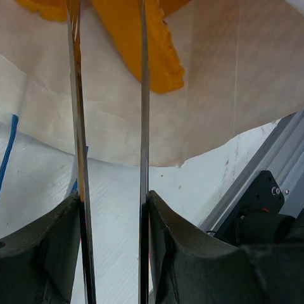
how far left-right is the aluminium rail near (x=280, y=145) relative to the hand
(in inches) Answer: 11 in to the right
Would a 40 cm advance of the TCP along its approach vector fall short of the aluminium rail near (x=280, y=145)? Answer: no
